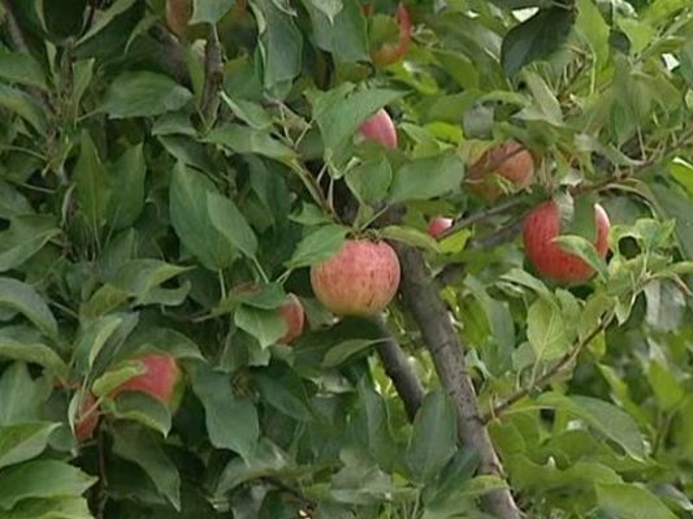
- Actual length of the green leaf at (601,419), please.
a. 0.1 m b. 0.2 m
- a. 0.1 m
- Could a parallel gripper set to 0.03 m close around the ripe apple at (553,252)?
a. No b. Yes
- a. No
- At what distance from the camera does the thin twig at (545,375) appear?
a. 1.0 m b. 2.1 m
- b. 2.1 m
